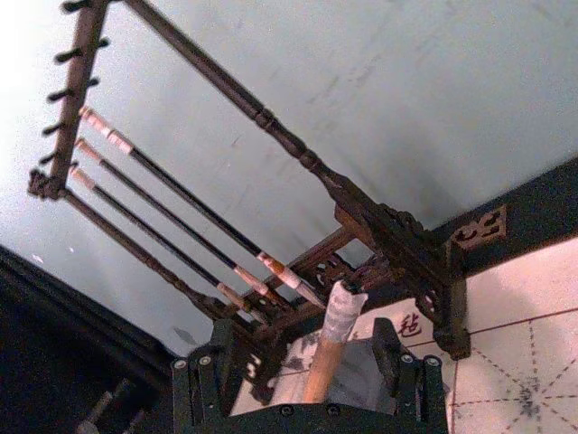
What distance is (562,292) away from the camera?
0.693ft

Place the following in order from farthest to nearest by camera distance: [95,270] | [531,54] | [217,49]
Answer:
[95,270] > [217,49] > [531,54]

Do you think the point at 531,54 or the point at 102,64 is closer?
the point at 531,54

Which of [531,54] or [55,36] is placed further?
[55,36]

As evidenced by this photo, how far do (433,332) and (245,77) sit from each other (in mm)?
279

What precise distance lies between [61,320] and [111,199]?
2.467 ft

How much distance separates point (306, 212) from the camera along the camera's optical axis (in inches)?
17.40

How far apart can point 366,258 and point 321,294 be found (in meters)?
0.134

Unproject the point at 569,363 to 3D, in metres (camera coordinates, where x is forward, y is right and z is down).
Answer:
(0.183, 0.146, 0.076)

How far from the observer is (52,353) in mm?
887

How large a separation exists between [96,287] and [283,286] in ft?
1.965

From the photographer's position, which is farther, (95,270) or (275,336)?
(95,270)

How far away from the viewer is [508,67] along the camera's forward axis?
0.262 meters

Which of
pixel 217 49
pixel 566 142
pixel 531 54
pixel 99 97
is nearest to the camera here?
pixel 531 54

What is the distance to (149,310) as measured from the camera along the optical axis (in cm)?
86.0

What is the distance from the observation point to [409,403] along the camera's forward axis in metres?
0.119

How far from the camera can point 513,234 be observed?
0.904ft

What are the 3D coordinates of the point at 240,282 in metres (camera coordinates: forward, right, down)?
(0.604, -0.078, 0.111)

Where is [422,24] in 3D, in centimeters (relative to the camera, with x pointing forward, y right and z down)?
(26.5, 10.2, -14.5)

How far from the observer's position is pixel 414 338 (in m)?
0.287

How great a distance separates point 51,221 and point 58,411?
0.478m

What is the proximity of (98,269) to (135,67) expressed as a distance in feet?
1.864

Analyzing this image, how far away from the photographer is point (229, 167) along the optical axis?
1.439ft
